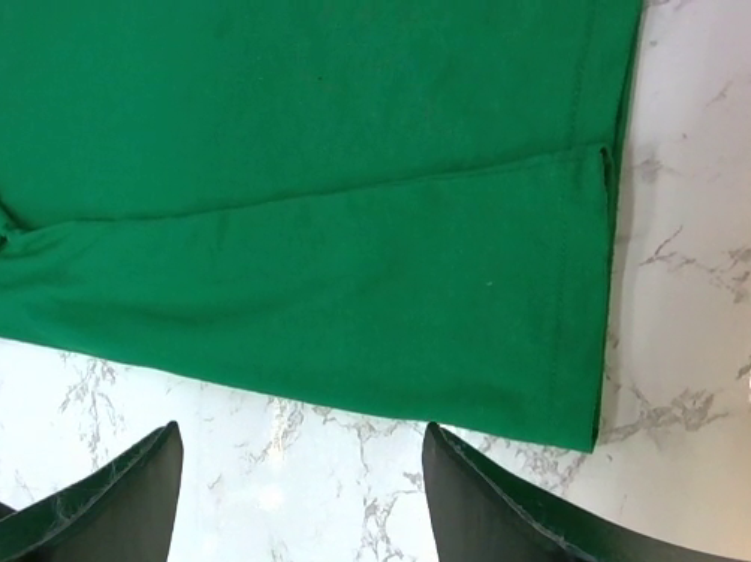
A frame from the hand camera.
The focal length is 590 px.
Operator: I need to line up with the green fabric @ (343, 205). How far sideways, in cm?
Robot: 1.9 cm to the right.
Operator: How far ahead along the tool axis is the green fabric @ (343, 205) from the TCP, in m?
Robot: 0.143 m.
